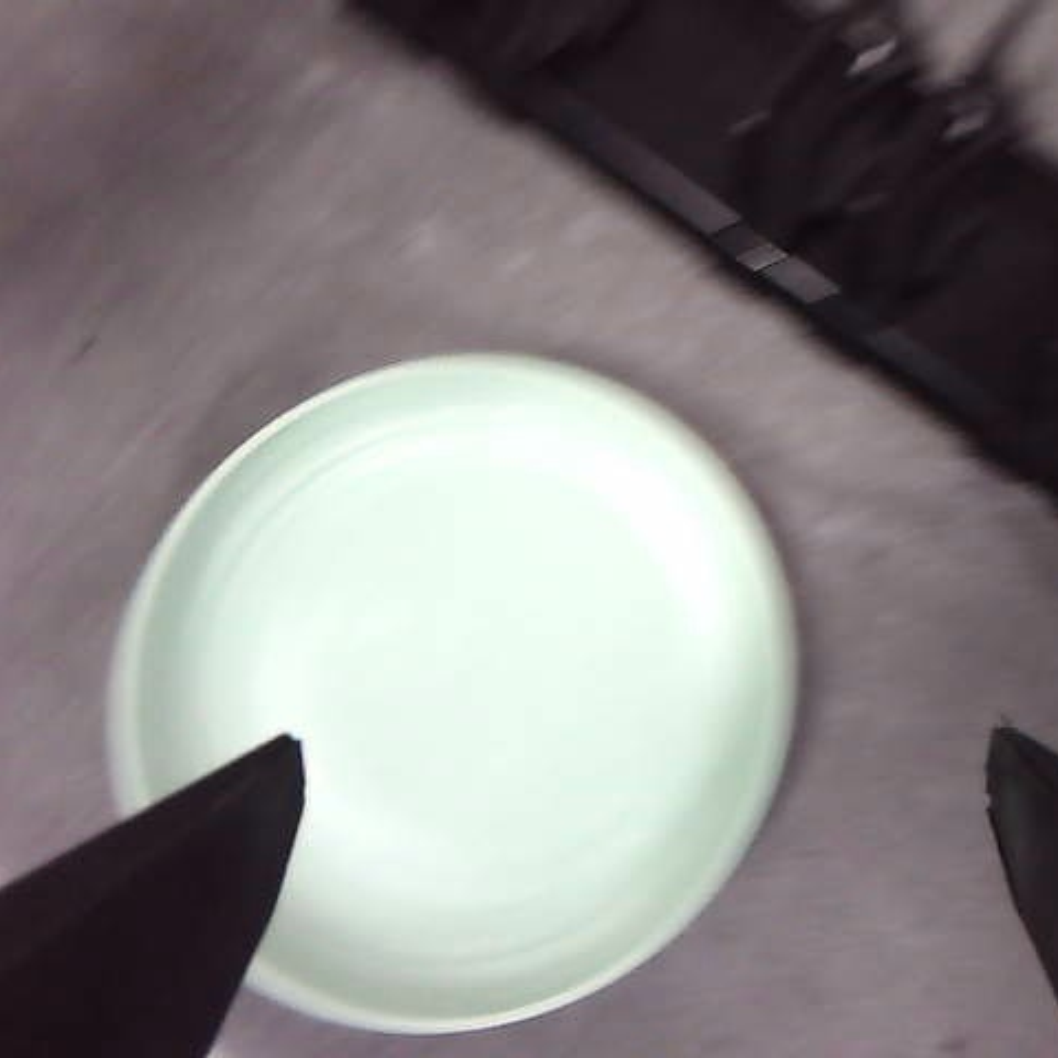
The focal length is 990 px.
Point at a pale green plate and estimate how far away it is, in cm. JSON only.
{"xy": [477, 574], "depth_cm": 34.6}
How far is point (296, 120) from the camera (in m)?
0.393
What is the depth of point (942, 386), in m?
0.368
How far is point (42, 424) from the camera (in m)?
0.357
